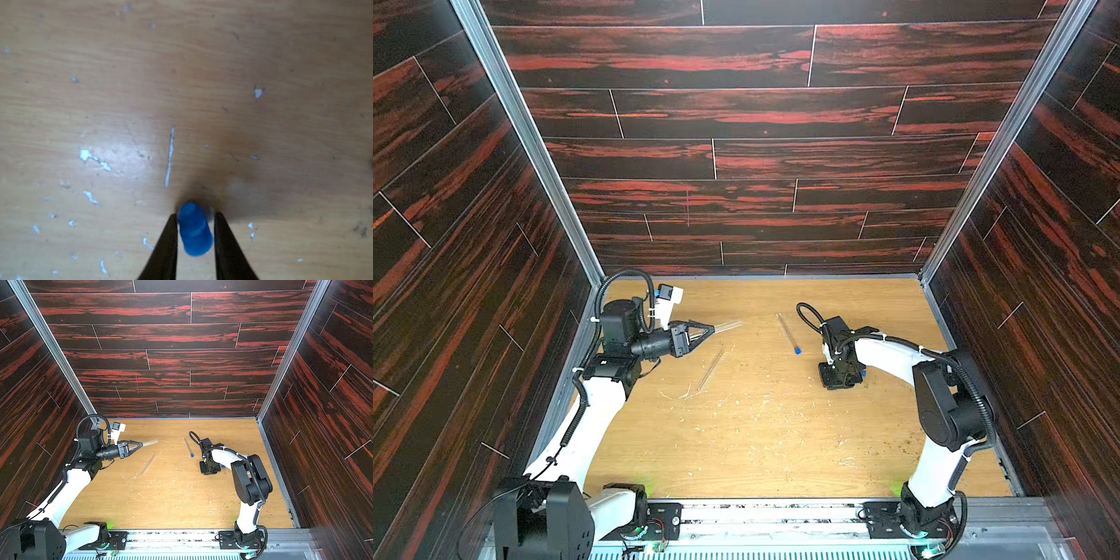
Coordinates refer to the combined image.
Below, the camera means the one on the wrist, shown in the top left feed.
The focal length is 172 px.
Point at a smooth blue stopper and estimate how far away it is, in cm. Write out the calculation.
Location: (194, 233)
Endpoints: (179, 233), (208, 225)
Size in the image = sqrt((208 - 179)**2 + (233 - 225)**2) = 30 px
True size ~ 1.4 cm
Depth = focal length * true size / size in the image = 172 * 1.4 / 30 = 8.0 cm
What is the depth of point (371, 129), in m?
0.076
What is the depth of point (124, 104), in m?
0.074
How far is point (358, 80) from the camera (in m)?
0.069
